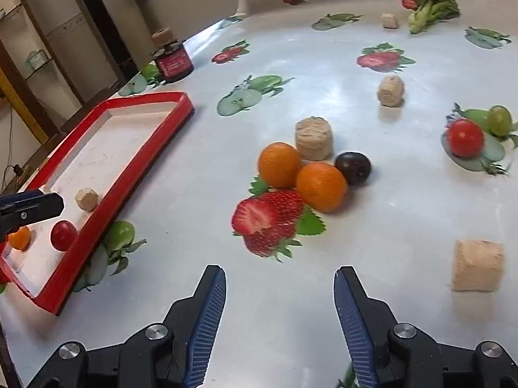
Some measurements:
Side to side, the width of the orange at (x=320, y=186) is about 0.04m.
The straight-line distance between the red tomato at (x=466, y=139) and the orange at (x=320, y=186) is 0.12m.
